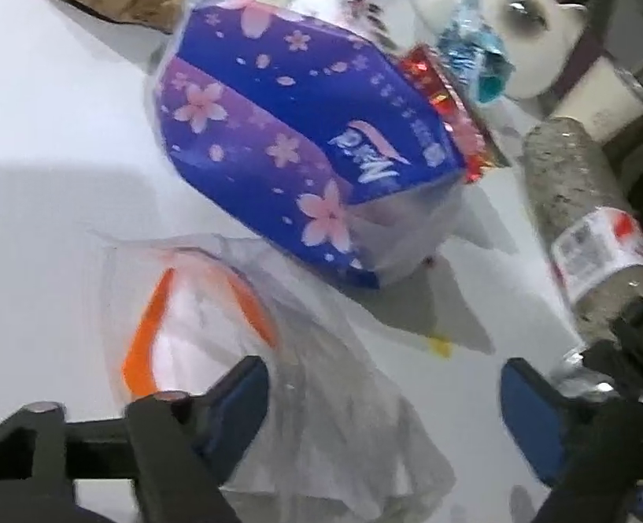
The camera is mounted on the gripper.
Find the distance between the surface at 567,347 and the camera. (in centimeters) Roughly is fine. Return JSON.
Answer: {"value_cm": 32}
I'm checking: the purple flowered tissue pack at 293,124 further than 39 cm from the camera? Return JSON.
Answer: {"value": false}
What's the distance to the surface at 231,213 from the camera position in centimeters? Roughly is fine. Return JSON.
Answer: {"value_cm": 22}
